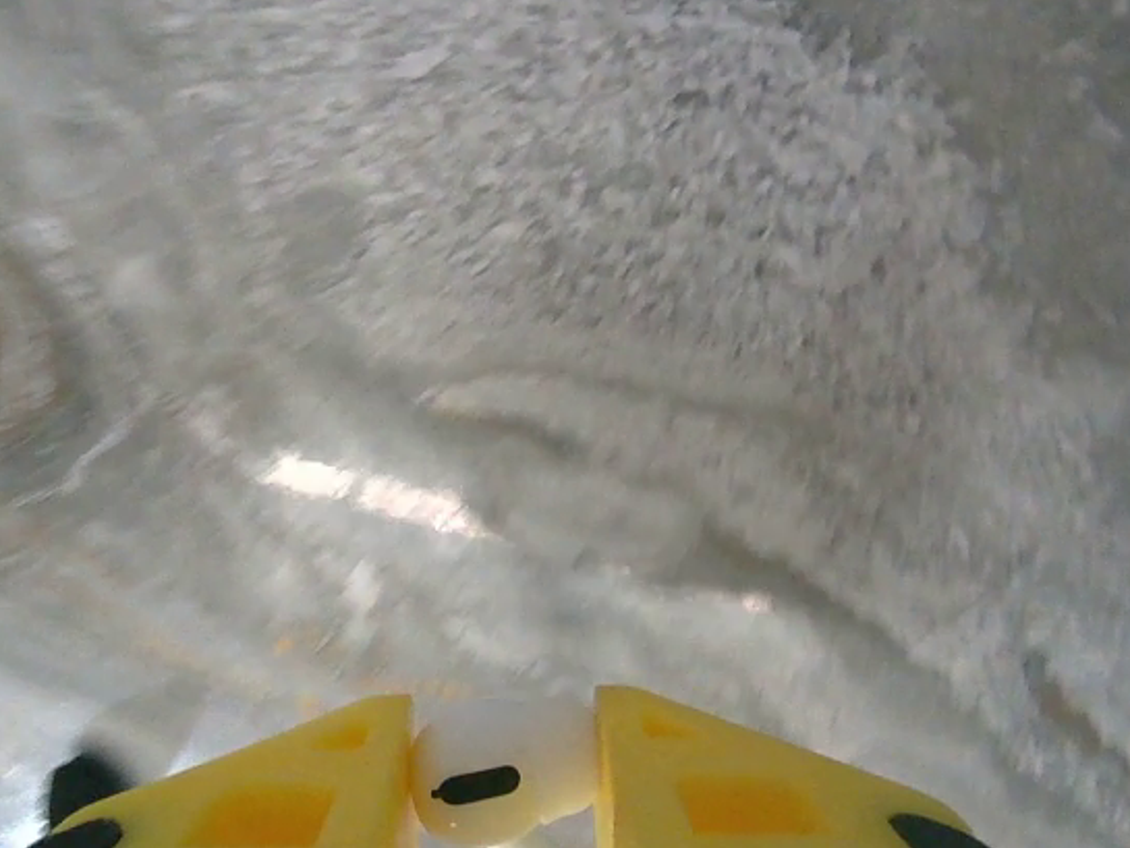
Tell me the width of the white earbud at (500, 768) in the real world. (Unit: millimeters) Leave out the unit.
19
For this image, determine the depth of the white earbud at (500, 768). (Unit: millimeters) Leave out the unit.
84
